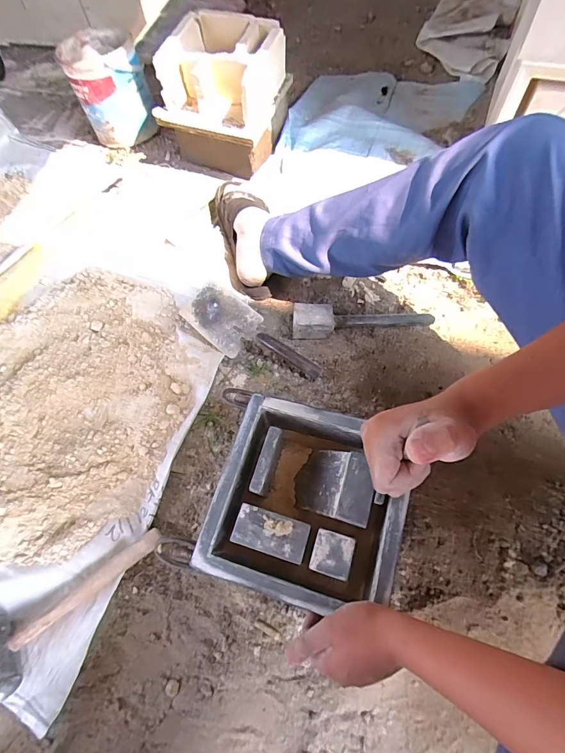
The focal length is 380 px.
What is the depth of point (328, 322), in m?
0.70
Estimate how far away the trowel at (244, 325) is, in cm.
71.0
